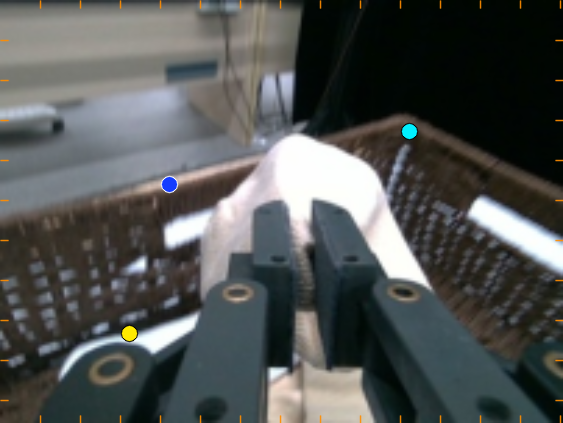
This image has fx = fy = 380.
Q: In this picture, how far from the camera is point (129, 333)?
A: Approx. 26.1 centimeters.
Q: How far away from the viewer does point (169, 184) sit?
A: Approx. 23.2 centimeters.
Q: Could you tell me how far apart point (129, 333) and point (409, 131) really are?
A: Approx. 27.8 centimeters.
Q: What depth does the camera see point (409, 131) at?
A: Approx. 33.8 centimeters.
